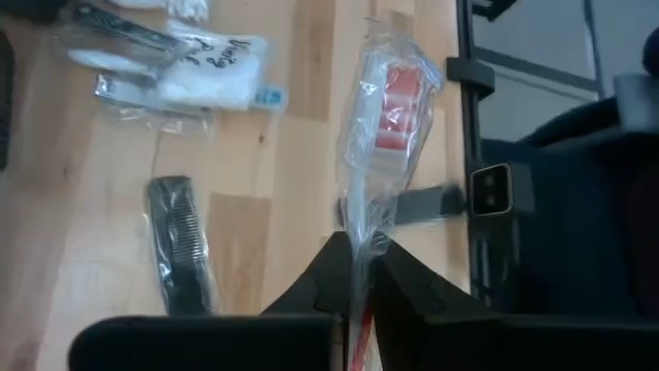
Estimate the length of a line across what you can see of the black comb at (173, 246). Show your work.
True span ≈ 3.5 cm
Edges: (155, 250), (206, 241)
Span in the image = √((206 - 155)² + (250 - 241)²) = 52 px
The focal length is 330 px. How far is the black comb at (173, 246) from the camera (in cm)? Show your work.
Depth = focal length · true span / span in the image = 330 · 3.5 / 52 = 22.2 cm
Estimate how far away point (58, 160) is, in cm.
23.1
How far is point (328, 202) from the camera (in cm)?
28.3
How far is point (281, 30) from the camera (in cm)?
30.4
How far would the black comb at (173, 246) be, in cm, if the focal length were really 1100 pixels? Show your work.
Depth = focal length · true span / span in the image = 1100 · 3.5 / 52 = 74.0 cm
